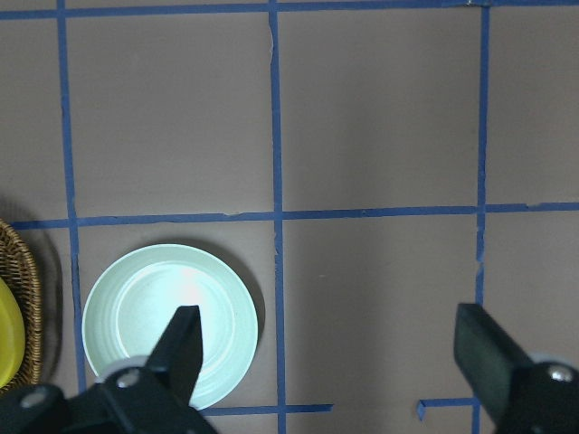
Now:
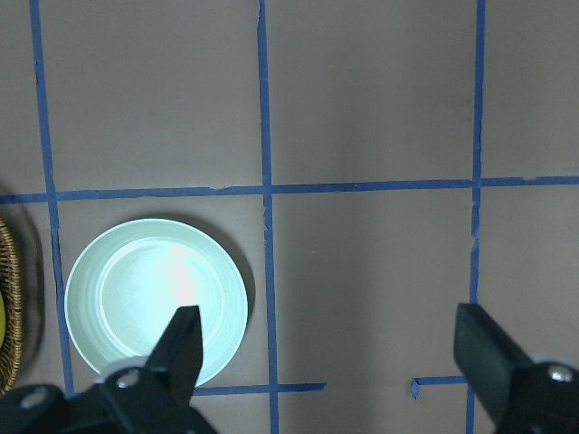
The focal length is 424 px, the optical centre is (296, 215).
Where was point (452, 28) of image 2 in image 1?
[456, 62]
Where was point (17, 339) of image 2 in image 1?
[36, 360]
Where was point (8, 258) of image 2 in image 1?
[30, 281]
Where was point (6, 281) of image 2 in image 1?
[27, 303]
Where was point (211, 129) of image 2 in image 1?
[224, 158]
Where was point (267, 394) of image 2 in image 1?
[275, 415]
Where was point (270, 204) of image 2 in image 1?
[280, 230]
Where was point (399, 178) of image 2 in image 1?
[405, 205]
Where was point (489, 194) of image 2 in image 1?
[494, 220]
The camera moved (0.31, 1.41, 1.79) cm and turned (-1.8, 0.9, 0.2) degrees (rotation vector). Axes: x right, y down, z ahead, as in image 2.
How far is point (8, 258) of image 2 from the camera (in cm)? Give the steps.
In image 1: (30, 281)
Lens distortion: small
With the camera's turn undone = (30, 281) rotated by (1.8, -0.9, -0.2) degrees = (22, 269)
Shift in x = 22 - 8 = 14 px
Pixels from centre = 22 - 296 = -274 px
Depth = (focal length · move right - pixels from centre · move ahead) / shift = (424 · 0.31 - (-274) · 1.79) / 14 = (131.44 - (-490.46)) / 14 = 621.9 / 14 = 44.4 cm
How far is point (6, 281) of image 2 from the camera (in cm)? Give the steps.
In image 1: (27, 303)
Lens distortion: small
With the camera's turn undone = (27, 303) rotated by (1.8, -0.9, -0.2) degrees = (20, 291)
Shift in x = 20 - 6 = 14 px
Pixels from centre = 20 - 296 = -276 px
Depth = (focal length · move right - pixels from centre · move ahead) / shift = (424 · 0.31 - (-276) · 1.79) / 14 = (131.44 - (-494.04)) / 14 = 625.48 / 14 = 44.7 cm
